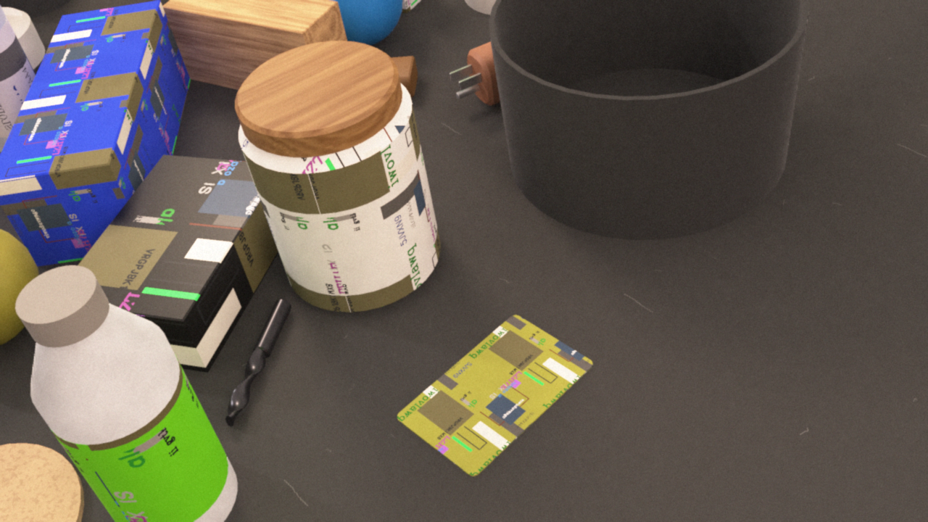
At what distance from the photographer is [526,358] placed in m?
0.493

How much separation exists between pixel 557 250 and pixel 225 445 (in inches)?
8.03

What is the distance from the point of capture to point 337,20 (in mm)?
666

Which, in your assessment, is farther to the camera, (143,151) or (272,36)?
(272,36)

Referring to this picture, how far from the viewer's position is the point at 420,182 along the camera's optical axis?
506 millimetres

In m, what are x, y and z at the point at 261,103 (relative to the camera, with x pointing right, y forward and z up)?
(-0.097, 0.472, 0.075)

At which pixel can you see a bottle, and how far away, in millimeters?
(122, 404), 377 millimeters

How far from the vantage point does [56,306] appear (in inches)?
14.22

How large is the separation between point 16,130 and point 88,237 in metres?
0.077

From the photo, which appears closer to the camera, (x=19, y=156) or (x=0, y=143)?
(x=19, y=156)

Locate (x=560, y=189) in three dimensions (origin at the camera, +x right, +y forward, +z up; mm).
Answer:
(53, 543, 39)

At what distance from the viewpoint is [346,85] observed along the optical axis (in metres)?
0.473

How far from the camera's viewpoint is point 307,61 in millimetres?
493

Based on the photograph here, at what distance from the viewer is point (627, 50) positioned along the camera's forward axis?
25.44 inches

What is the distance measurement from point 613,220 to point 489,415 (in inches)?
5.38

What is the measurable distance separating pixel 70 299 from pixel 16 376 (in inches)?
7.93

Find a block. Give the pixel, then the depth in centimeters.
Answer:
[246, 33], 66.3 centimeters

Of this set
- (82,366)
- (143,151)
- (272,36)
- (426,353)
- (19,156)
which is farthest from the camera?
(272,36)

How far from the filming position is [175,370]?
0.401m
